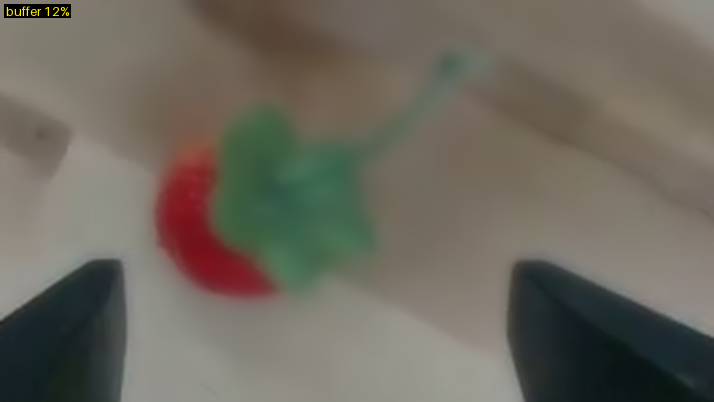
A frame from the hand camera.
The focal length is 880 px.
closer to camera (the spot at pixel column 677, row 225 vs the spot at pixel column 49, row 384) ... The spot at pixel column 49, row 384.
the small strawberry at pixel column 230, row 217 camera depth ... 0.134 metres.
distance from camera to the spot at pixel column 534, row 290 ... 0.103 metres.
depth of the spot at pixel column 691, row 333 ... 0.089 metres.
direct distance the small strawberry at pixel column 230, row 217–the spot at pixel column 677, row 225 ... 0.067 metres.
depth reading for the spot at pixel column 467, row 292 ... 0.143 metres.
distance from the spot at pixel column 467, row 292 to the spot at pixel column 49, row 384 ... 0.082 metres.
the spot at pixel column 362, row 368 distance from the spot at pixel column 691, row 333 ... 0.069 metres.
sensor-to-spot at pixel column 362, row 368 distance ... 0.149 metres.
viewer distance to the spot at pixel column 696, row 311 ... 0.141 metres.
